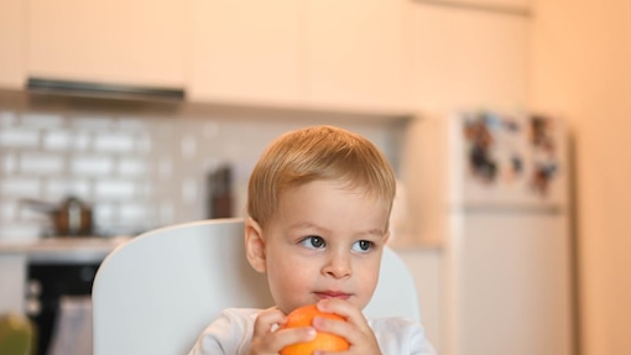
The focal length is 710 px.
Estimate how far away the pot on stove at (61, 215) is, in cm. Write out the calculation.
Endpoints: (22, 204), (89, 204)
Physical span ~ 28.5 cm
Span in the image = 89 - 22 = 67 px
Depth = focal length * physical span / span in the image = 710 * 28.5 / 67 = 302.0 cm
